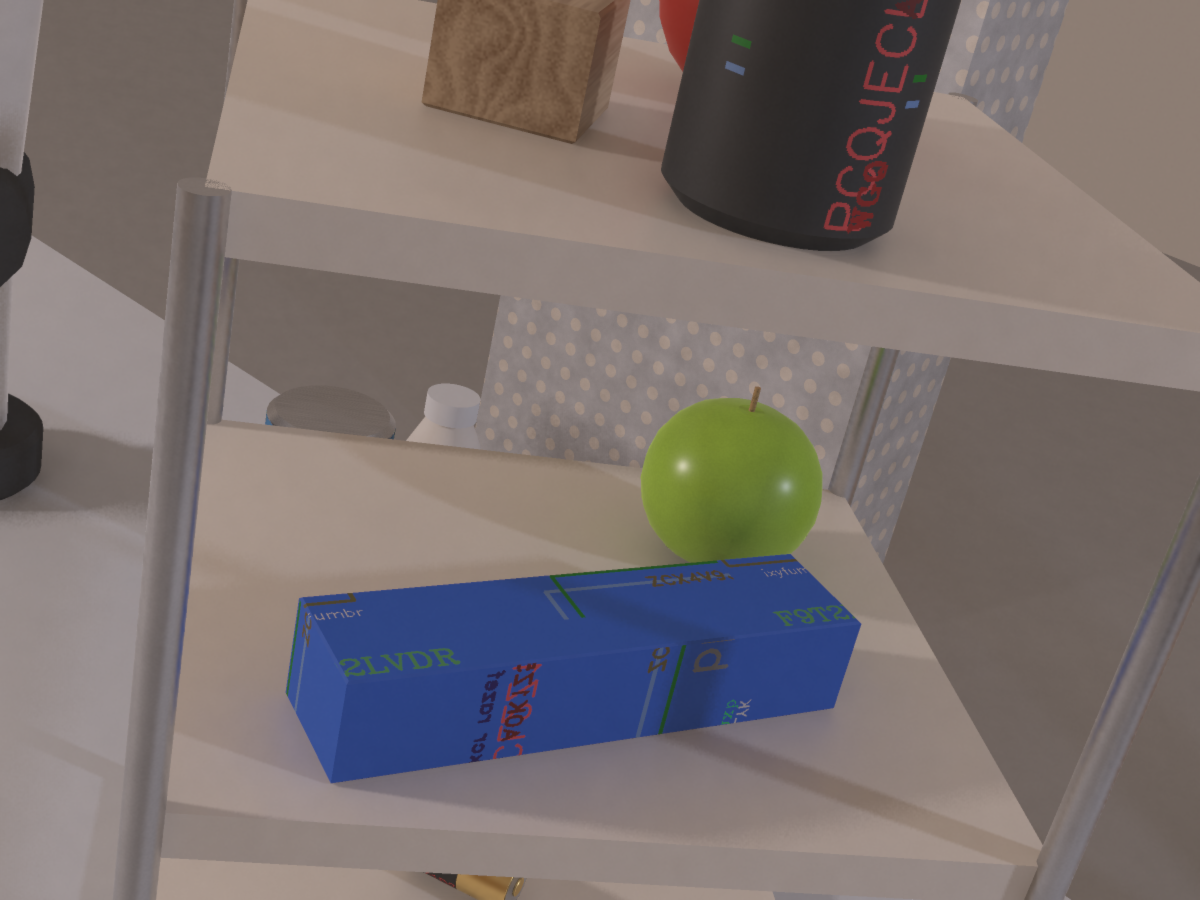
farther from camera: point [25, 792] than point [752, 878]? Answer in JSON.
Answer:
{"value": true}
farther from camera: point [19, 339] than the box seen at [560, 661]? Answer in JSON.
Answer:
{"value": true}
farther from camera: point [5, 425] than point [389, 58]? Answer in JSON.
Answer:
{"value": true}
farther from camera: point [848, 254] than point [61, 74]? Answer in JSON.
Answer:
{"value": false}
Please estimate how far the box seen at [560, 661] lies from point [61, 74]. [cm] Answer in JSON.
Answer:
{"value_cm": 422}
